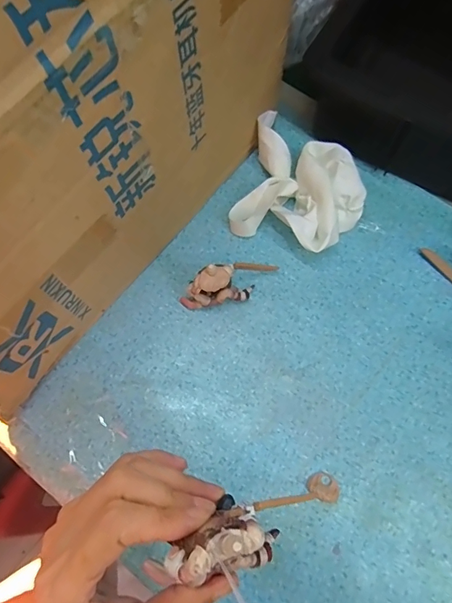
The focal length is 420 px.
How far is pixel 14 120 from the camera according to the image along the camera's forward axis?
174mm

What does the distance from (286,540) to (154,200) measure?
10.87 inches

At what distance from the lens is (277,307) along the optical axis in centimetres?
37.2

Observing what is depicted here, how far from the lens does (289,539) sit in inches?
12.44

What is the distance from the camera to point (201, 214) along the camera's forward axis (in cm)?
40.1

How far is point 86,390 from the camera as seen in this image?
35.1 cm

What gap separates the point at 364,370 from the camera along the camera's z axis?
0.35 metres

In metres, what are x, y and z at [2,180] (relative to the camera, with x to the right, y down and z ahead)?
(-0.100, -0.054, 0.186)

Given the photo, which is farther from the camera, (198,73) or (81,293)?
(81,293)

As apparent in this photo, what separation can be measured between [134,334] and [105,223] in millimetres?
121

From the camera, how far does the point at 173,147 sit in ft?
0.94

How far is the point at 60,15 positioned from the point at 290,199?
269 millimetres

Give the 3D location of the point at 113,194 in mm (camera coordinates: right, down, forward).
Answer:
(-71, -67, 262)

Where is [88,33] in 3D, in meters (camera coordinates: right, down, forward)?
(-0.059, -0.114, 0.178)

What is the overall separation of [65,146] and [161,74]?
0.07 m

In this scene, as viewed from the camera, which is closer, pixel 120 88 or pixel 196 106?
pixel 120 88

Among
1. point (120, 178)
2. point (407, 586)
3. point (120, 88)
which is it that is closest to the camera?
point (120, 88)

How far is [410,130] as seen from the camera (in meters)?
0.33

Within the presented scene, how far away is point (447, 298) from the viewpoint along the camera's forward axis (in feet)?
1.20

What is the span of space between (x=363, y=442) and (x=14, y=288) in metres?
0.28

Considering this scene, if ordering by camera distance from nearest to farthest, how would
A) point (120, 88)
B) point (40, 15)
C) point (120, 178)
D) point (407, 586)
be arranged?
point (40, 15)
point (120, 88)
point (120, 178)
point (407, 586)

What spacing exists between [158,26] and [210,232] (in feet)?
0.67

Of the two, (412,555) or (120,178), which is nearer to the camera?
(120,178)
